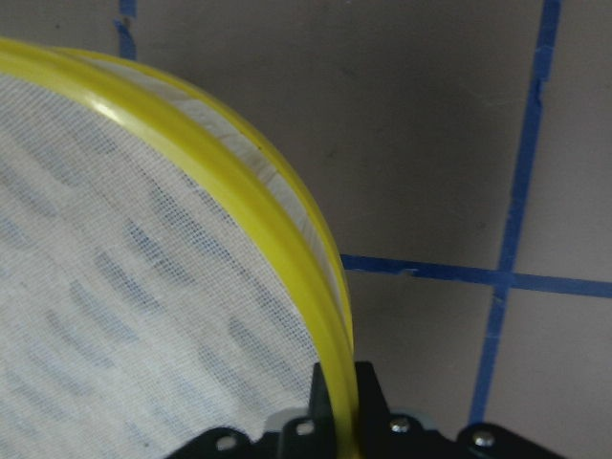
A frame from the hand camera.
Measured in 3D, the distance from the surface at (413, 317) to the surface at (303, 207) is 17.6 centimetres.
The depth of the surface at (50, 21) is 26.2 centimetres.
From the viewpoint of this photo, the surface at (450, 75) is 25.2 centimetres away.
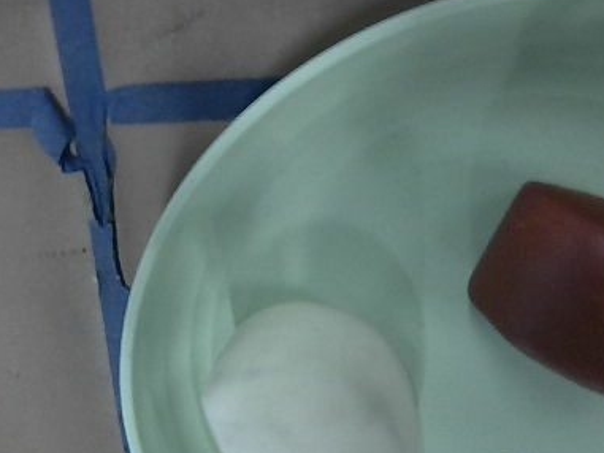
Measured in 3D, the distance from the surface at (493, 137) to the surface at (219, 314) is 8.2 centimetres.
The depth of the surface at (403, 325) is 19.6 centimetres.
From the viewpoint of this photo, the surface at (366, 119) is 17.1 centimetres away.
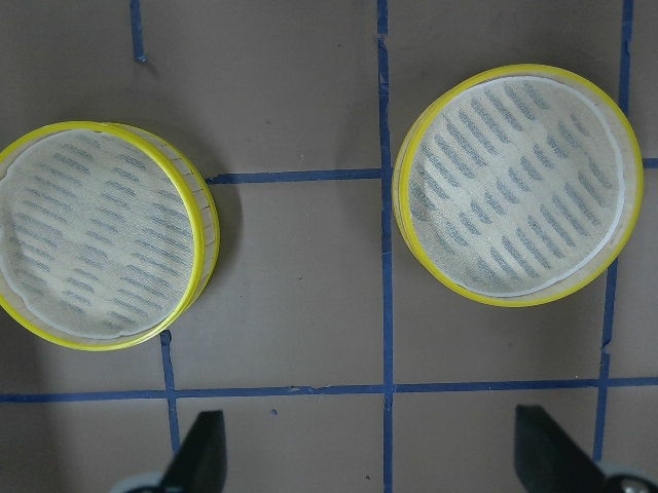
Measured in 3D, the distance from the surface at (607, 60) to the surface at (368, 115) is 24.0 centimetres.
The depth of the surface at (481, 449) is 54.6 centimetres.
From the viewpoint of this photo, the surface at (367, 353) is 52.8 centimetres away.
